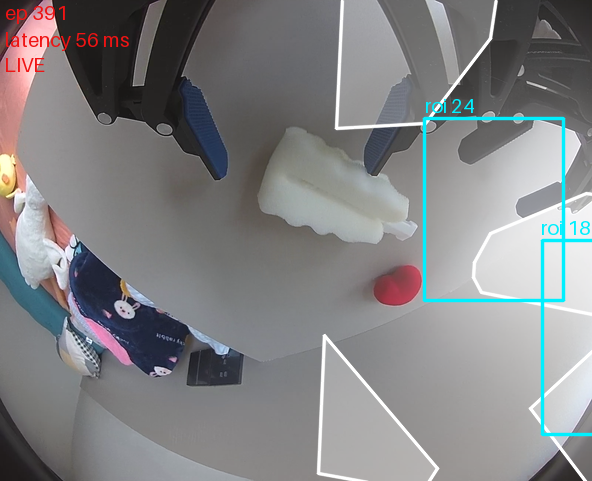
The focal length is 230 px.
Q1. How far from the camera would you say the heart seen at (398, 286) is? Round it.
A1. 19 cm from the camera.

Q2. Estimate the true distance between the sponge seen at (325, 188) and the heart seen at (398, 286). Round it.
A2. Roughly 13 cm in a straight line.

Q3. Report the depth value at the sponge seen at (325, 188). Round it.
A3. I'd say 12 cm.

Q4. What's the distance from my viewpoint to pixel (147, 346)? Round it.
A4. About 34 cm.

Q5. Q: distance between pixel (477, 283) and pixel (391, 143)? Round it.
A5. Around 25 cm, point to point.

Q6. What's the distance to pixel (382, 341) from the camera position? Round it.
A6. Its depth is about 25 cm.

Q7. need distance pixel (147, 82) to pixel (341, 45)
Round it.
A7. About 10 cm apart.

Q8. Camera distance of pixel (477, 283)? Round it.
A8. 22 cm, roughly.

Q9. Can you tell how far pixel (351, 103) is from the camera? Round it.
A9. Close to 12 cm.

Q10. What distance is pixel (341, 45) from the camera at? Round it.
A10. Its depth is about 9 cm.

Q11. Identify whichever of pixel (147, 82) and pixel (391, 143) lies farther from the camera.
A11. My answer is pixel (391, 143).

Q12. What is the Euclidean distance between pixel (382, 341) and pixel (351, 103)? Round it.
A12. ~27 cm

